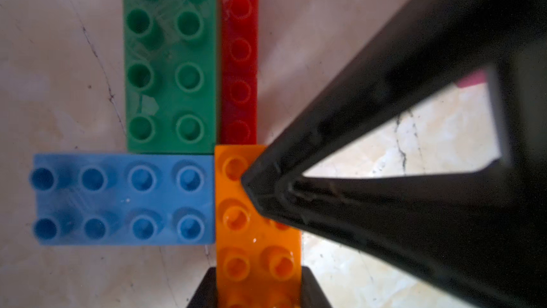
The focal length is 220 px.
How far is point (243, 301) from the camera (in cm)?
7.8
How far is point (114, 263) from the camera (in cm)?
11.6
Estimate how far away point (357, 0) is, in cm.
11.3
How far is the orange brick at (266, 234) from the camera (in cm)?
7.9
